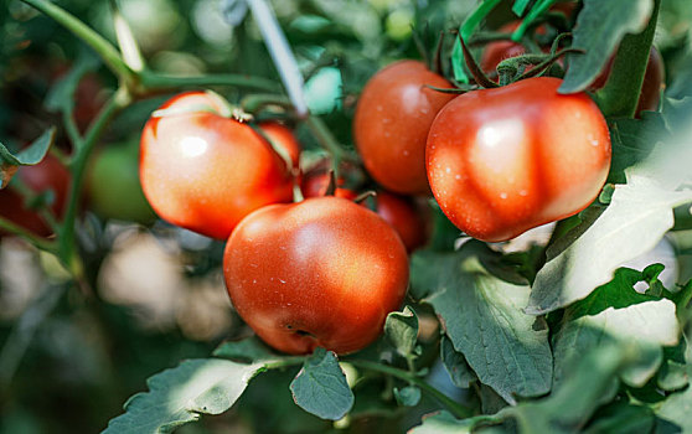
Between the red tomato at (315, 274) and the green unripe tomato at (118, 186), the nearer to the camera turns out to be the red tomato.
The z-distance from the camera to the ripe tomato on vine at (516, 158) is 12.9 in.
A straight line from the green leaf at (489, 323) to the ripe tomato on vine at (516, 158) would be 3.1 in long.
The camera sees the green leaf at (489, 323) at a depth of 14.7 in.
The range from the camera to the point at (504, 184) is 13.0 in.
